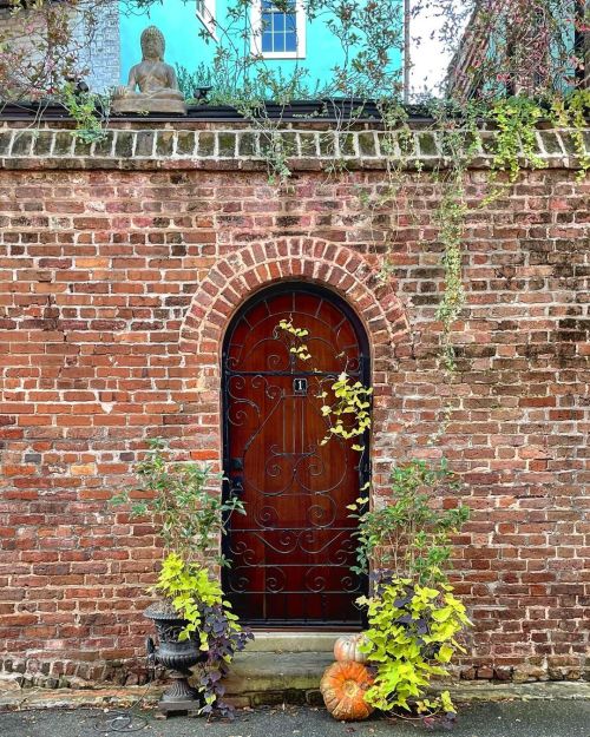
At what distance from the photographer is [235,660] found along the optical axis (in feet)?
16.3

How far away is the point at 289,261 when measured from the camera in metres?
5.02

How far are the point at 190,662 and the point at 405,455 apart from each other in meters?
1.91

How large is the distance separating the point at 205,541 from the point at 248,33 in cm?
377

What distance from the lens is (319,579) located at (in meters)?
5.30

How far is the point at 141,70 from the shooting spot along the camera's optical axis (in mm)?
5543

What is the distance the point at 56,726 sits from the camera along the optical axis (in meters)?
4.45

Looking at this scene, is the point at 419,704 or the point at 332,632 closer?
the point at 419,704

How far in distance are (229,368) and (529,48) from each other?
3.20 metres

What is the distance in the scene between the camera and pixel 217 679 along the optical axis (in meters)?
4.59

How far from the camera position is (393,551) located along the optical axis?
16.4ft

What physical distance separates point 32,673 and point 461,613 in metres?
2.84

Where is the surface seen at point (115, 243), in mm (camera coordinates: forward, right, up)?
(5000, -1206, 838)

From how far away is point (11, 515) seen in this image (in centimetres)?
500

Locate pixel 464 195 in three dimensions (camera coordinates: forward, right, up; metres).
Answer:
(5.07, 1.15, 1.18)

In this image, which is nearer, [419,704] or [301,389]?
[419,704]

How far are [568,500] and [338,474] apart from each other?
1574mm

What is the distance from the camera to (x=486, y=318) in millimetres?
5074

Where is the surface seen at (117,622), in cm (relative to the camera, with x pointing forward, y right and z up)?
(500, -119, -170)

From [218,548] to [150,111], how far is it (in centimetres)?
305
